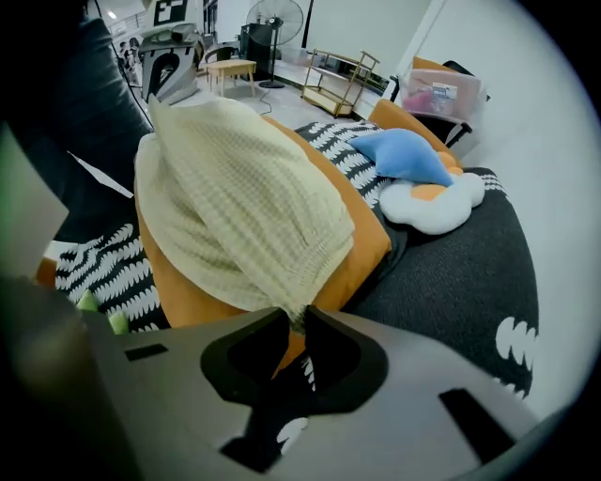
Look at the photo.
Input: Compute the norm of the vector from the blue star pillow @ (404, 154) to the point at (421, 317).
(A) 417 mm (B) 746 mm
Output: (A) 417 mm
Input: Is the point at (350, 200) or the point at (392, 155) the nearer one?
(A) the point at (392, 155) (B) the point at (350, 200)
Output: (B) the point at (350, 200)
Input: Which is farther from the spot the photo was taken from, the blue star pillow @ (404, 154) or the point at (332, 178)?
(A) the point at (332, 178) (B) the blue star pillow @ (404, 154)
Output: (B) the blue star pillow @ (404, 154)
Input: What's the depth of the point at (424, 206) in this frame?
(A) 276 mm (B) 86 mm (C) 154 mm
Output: (A) 276 mm
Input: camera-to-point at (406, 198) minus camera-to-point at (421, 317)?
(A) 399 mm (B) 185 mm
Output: (B) 185 mm
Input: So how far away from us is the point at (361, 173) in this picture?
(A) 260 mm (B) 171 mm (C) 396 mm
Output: (C) 396 mm
